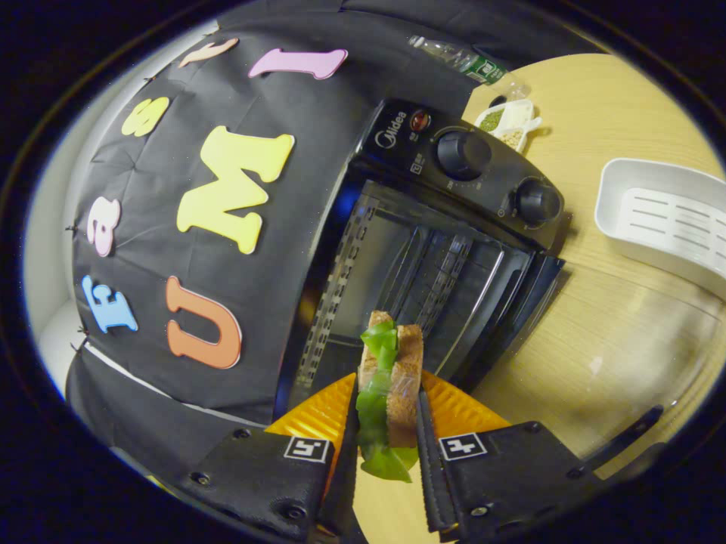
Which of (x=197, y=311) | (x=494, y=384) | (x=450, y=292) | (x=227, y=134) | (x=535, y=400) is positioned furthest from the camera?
(x=197, y=311)

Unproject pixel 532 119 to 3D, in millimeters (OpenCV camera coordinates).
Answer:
(226, -244, 206)

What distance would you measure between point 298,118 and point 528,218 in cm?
58.2

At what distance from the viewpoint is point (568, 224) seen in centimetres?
17.1

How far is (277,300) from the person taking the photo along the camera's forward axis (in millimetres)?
649

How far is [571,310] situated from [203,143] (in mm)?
846

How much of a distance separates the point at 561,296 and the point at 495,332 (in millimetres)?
77

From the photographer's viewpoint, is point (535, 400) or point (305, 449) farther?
point (535, 400)

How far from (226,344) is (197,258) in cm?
32.2

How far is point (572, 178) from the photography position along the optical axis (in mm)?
164

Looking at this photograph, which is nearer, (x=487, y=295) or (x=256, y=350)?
(x=487, y=295)

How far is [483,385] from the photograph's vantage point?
0.216m

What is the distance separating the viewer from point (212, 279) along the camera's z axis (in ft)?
1.982

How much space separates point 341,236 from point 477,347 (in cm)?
18.3

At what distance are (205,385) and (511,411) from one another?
101.8 centimetres

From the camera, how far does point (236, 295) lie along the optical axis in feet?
2.066

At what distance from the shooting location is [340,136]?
50.2 cm

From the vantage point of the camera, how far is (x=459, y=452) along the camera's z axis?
0.050 m

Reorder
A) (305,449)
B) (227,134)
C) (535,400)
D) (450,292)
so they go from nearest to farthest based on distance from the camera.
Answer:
(305,449), (535,400), (450,292), (227,134)

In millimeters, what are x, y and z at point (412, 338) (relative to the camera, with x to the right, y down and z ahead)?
(27, 42, 127)

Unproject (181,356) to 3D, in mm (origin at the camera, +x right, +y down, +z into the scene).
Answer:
(-687, 347, 668)

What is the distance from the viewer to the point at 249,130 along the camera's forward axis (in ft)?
1.573

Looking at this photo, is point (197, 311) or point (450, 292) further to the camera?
point (197, 311)
